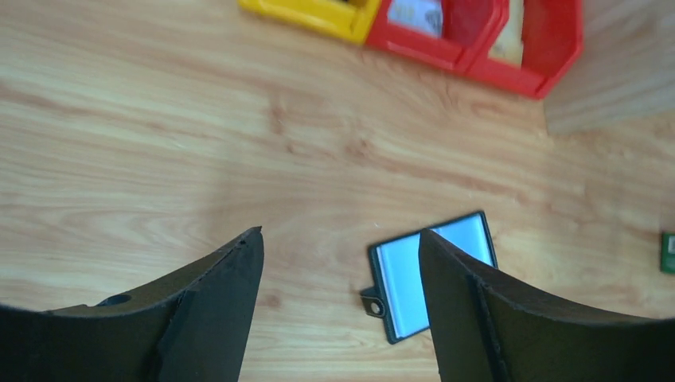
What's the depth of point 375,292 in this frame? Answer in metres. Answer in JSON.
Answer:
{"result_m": 0.344}
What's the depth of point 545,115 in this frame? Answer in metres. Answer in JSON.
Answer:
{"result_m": 0.458}
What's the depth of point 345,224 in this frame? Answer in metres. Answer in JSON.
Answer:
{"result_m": 0.342}
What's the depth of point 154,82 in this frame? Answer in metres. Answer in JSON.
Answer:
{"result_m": 0.288}
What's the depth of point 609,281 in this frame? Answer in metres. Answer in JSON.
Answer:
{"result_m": 0.484}
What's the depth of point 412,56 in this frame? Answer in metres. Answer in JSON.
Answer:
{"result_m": 0.355}
